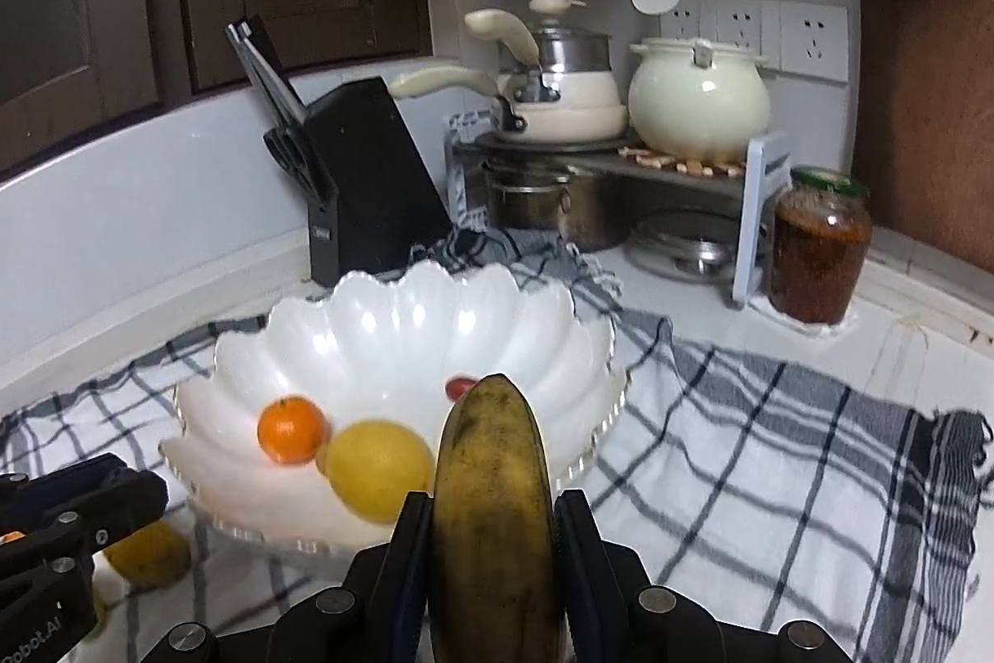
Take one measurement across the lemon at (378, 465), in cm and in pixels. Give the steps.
Real span ≈ 5.3 cm
Edge pixels: (341, 499), (415, 433)
Span in pixels = sqrt((415 - 341)^2 + (499 - 433)^2) = 99 px
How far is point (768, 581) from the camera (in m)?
0.223
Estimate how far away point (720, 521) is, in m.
0.261
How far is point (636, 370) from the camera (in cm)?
37.8
